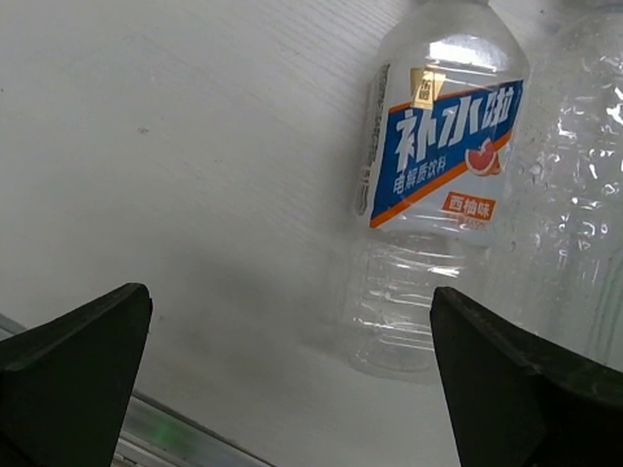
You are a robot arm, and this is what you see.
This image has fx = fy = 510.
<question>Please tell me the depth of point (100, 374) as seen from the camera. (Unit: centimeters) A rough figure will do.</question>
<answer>12 centimeters</answer>
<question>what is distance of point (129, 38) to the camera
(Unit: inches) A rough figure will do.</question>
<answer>10 inches</answer>
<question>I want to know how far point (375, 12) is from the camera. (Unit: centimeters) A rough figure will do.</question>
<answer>26 centimeters</answer>
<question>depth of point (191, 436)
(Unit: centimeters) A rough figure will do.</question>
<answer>30 centimeters</answer>
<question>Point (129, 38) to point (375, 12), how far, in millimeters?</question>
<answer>128 millimeters</answer>
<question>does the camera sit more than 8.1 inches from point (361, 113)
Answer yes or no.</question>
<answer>Yes</answer>
